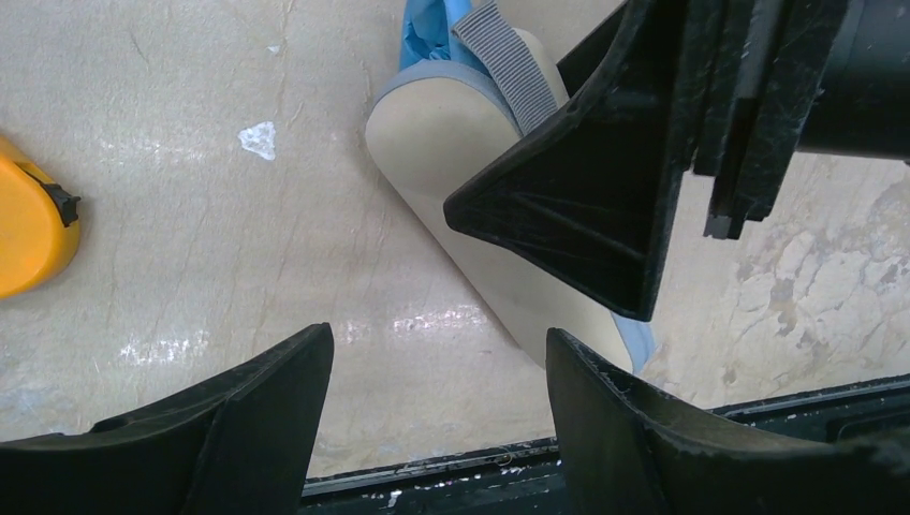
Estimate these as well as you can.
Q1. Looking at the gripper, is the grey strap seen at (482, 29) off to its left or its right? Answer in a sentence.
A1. Horizontally, the grey strap seen at (482, 29) is offset from the gripper to the right.

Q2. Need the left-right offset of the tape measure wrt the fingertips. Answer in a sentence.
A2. In the left-right direction, the tape measure is displaced from the claw by 6.2 in left.

